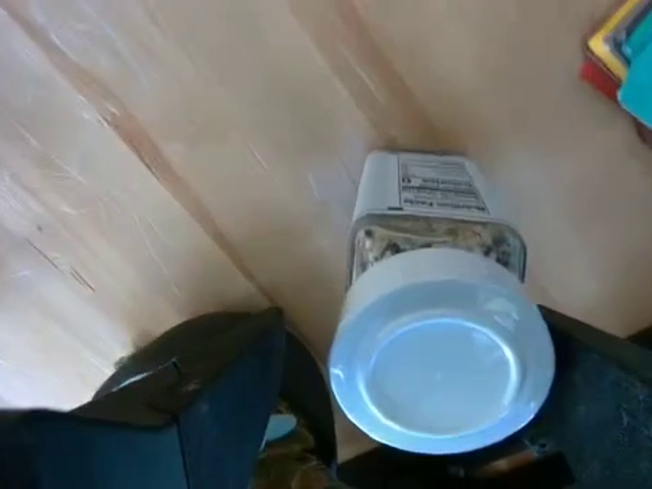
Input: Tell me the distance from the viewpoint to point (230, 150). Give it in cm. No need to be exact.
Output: ~18 centimeters
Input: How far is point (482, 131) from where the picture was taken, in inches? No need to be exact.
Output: ~7 inches
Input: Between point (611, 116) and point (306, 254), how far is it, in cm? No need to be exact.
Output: ~14 centimeters
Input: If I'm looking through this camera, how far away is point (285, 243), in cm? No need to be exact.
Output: ~20 centimeters
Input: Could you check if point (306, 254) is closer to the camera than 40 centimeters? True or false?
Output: True
